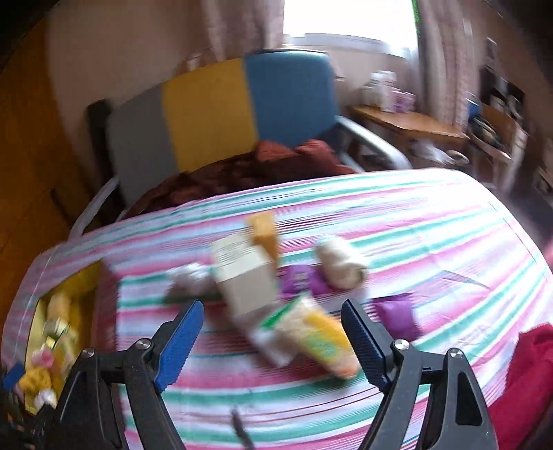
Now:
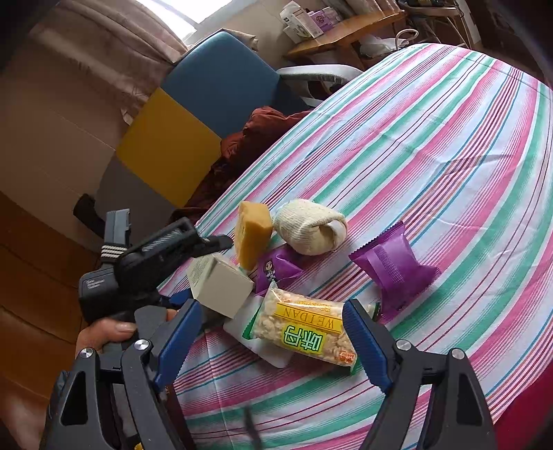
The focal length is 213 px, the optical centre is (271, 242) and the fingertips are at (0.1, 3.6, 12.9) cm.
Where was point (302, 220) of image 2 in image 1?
[346, 256]
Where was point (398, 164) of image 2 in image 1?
[415, 254]
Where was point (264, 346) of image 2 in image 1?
[275, 341]
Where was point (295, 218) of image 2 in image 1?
[340, 252]
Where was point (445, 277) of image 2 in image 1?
[423, 340]
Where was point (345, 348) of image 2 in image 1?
[350, 364]
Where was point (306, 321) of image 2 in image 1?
[329, 333]
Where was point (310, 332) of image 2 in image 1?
[330, 343]
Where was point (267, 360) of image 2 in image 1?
[270, 355]
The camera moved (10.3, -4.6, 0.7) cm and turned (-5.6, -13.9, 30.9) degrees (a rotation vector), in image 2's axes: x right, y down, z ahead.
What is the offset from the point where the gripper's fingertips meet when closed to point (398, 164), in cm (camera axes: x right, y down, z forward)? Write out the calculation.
In image 1: (415, 254)
Lens distortion: too large to triangulate
Depth ~ 20.0 cm
Right of the camera ~ 14.5 cm
Down from the camera ~ -8.9 cm
Offset = (right, down, depth) - fingertips = (14.5, -8.9, 20.0) - (0.1, 3.6, 12.9) = (14.4, -12.5, 7.1) cm
Between the fingers? no
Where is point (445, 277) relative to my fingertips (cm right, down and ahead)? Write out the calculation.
In image 1: (423, 340)
Lens distortion: too large to triangulate
Depth ~ 12.8 cm
Right of the camera ~ 14.1 cm
Down from the camera ~ 2.9 cm
Offset = (right, down, depth) - fingertips = (14.1, 2.9, 12.8) - (0.1, 3.6, 12.9) = (14.0, -0.7, -0.1) cm
Between the fingers? no
